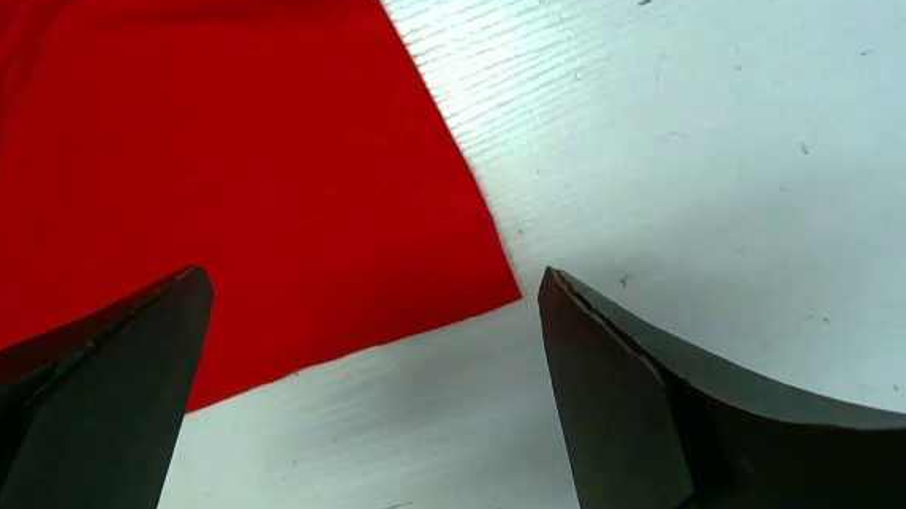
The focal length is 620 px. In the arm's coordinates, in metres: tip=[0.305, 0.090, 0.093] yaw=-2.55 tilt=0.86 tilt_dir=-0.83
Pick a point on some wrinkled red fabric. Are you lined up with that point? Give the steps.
Wrinkled red fabric: pixel (152, 81)
Going straight down, the gripper lands at: (420, 253)
Gap right in the image ≈ -0.106 m
Gap up in the image ≈ 0.065 m
Image right, in the arm's axes = (cos(yaw), sin(yaw)) = (cos(-2.55), sin(-2.55)) = (-0.830, -0.558)
Image up, in the arm's axes = (-sin(yaw), cos(yaw)) = (0.558, -0.830)
Move = gap right · image right + gap up · image up = -0.106 · (-0.830, -0.558) + 0.065 · (0.558, -0.830) = (0.124, 0.005) m
New position = tip + move = (0.305, 0.090) + (0.124, 0.005) = (0.429, 0.095) m
Distance to move = √(0.124² + 0.005²) = 0.124 m
Lined up (within 0.02 m)? 0.124 ≥ 0.02, so no
